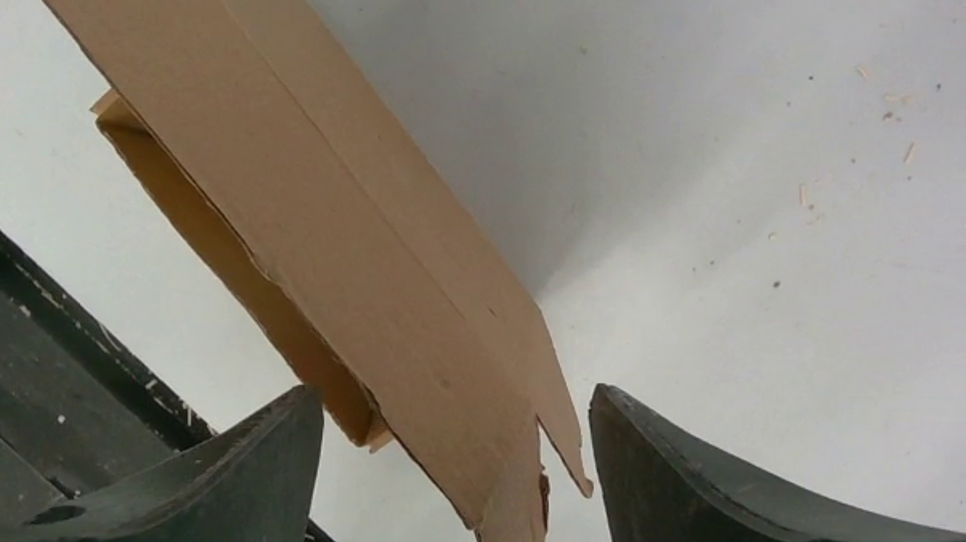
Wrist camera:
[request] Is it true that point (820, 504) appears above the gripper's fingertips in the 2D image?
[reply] No.
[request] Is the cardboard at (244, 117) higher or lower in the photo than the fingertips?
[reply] Higher.
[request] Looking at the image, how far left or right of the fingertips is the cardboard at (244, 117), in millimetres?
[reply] Left 48 mm.
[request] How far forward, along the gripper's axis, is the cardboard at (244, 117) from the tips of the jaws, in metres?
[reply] 0.045 m.
